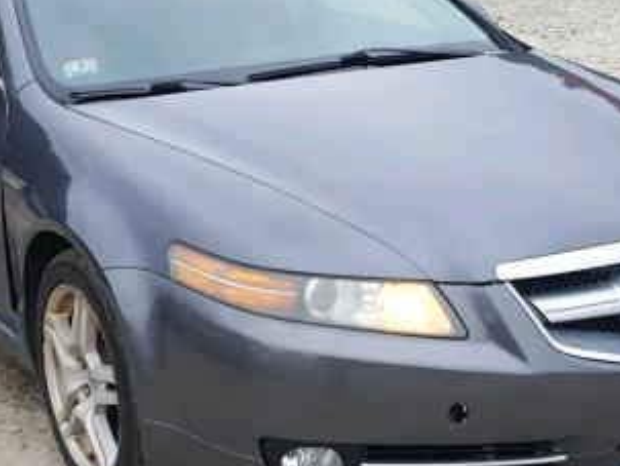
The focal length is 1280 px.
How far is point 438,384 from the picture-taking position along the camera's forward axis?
2.74 m

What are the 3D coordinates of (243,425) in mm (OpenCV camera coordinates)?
(-150, 433, 2871)

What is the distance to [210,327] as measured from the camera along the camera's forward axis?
2.87 m

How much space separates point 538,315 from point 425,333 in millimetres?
252

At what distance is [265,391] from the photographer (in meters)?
2.81

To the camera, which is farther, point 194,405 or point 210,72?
point 210,72

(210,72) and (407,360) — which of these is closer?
(407,360)

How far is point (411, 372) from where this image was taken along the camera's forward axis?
274cm

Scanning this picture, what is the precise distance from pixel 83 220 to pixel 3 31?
916 millimetres

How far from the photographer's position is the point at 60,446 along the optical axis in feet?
11.9

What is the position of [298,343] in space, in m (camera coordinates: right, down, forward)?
(-0.03, 0.24, 2.79)

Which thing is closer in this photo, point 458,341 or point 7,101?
point 458,341

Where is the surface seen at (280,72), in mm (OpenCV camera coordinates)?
(-90, -483, 3855)

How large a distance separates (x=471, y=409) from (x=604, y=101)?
4.61 feet

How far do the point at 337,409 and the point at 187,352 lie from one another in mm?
383

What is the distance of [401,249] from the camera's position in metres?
2.87

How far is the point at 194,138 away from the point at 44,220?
1.53ft

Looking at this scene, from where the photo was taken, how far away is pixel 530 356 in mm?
2757

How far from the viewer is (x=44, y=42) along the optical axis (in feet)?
12.4

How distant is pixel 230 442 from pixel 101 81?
129 cm

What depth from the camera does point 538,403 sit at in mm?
2764
